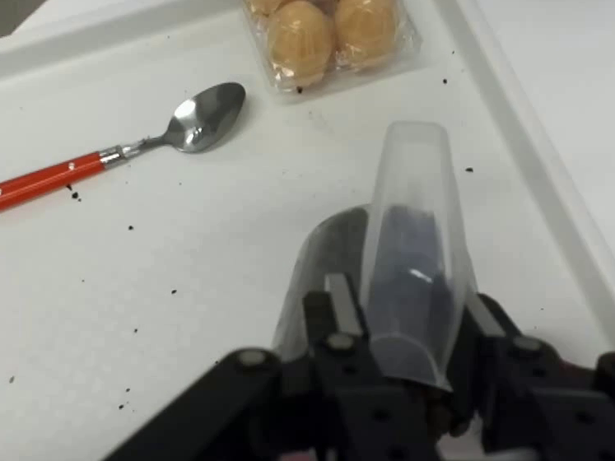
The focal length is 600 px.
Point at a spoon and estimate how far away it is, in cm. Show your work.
Location: (207, 113)
Endpoints: (5, 209), (243, 103)
Apparent size = sqrt((243 - 5)^2 + (209 - 103)^2) = 261 px
True size ≈ 17.6 cm
Depth = focal length * true size / apparent size = 600 * 17.6 / 261 = 40.5 cm
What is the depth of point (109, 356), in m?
0.38
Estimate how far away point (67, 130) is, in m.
0.43
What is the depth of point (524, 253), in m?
0.38
